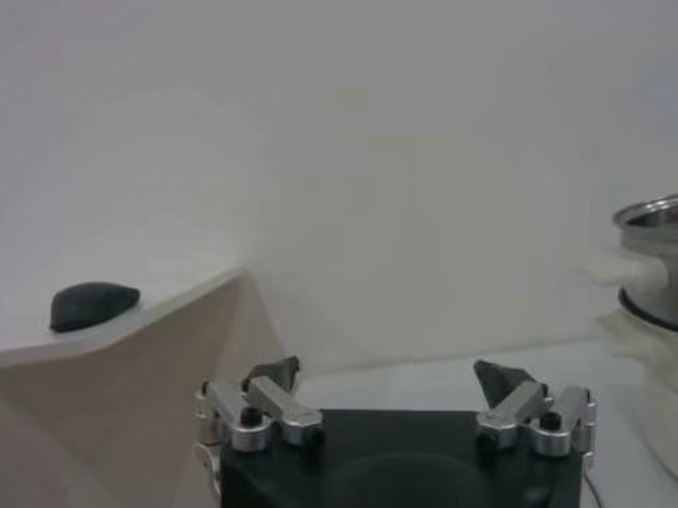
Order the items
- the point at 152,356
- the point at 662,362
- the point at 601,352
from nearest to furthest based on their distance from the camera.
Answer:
the point at 662,362, the point at 601,352, the point at 152,356

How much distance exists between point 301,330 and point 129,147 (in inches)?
16.12

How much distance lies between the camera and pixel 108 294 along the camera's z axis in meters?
0.515

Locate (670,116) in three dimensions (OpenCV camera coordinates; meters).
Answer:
(0.445, -0.185, 0.576)

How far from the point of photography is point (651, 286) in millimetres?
319

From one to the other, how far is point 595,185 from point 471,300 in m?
0.242

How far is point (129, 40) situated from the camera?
72.0 centimetres

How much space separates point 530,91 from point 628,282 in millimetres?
379

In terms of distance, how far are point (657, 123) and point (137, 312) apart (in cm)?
70.1

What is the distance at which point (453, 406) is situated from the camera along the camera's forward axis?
56.1cm

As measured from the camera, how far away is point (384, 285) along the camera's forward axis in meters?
0.714

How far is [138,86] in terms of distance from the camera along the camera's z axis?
73.3cm

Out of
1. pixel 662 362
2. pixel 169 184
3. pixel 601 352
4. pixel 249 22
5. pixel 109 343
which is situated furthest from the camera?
pixel 169 184

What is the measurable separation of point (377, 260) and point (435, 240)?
0.095 metres

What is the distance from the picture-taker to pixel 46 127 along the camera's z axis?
78.3 cm

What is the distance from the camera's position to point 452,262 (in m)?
0.684

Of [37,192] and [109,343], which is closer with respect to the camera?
[109,343]

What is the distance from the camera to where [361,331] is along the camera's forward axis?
0.740m

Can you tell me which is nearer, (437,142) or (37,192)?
(437,142)

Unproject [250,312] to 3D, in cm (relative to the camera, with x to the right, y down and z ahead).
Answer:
(-14.7, 9.9, 77.6)

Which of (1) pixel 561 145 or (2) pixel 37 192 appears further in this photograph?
(2) pixel 37 192

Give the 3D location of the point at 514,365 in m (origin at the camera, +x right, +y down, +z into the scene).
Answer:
(0.249, 0.158, 0.627)

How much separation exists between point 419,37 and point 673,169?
1.296ft
